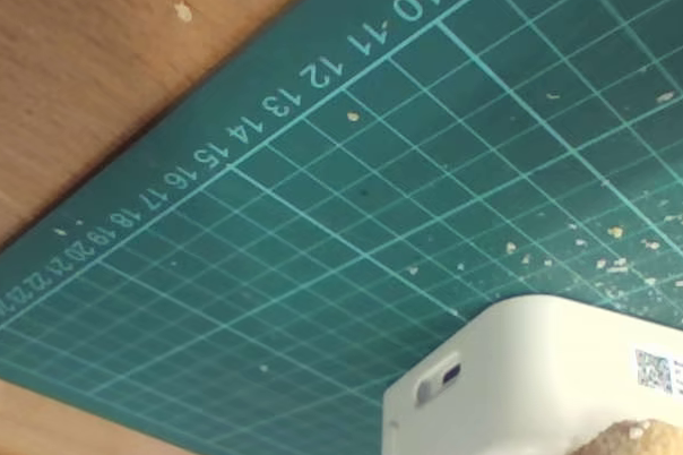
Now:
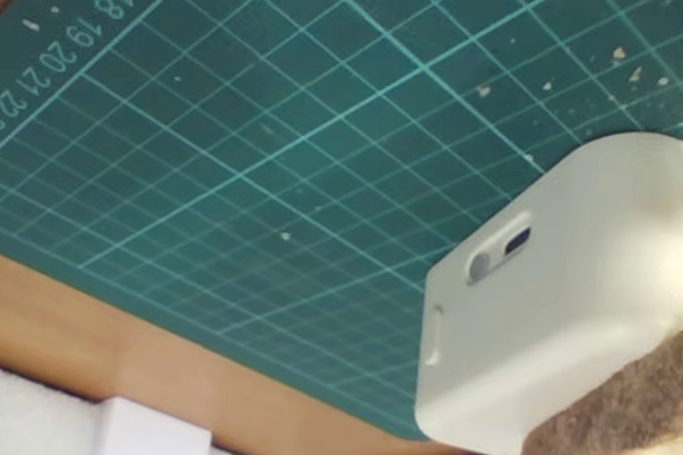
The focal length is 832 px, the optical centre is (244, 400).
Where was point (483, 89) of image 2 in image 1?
[412, 269]
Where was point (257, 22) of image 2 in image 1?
[235, 228]
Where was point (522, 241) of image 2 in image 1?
[455, 374]
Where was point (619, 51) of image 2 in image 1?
[510, 244]
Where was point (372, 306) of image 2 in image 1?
[340, 418]
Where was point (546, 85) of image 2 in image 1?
[460, 266]
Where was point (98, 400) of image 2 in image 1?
out of view
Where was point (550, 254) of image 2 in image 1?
[475, 386]
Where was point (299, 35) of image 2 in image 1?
[268, 236]
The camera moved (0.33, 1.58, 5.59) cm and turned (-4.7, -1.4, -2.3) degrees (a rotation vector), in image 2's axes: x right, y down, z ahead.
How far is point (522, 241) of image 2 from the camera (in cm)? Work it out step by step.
Same point in image 1: (455, 374)
Lens distortion: small
With the camera's turn undone = (455, 374) rotated by (4.7, 1.4, 2.3) degrees = (480, 314)
Parallax in y = 314 - 241 = 73 px
Pixels from centre = 314 - 400 = -86 px
Depth = (focal length * move down - pixels from centre * move ahead) / parallax = (832 * 1.58 - (-86) * 5.59) / 73 = (1314.56 - (-480.74)) / 73 = 1795.3 / 73 = 24.6 cm
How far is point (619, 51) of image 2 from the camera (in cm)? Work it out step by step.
Same point in image 1: (510, 244)
Lens distortion: too large to triangulate
Depth by eye ~ 20.2 cm
